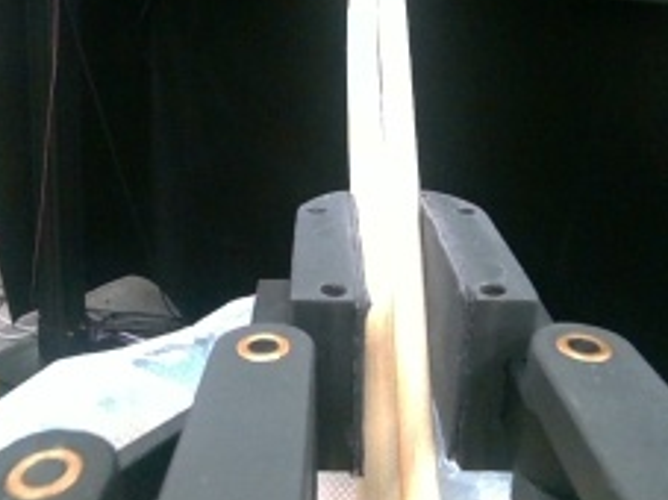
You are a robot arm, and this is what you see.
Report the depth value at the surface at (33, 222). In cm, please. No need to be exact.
Approximately 146 cm.
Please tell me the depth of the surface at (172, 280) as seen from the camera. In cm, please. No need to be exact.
Approximately 159 cm.
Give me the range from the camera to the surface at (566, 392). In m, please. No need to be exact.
Approximately 0.07 m.
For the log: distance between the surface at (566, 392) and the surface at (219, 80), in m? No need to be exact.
Approximately 1.35 m.
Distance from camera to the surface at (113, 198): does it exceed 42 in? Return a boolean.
True
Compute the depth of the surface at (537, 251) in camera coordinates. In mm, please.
Approximately 1083 mm.
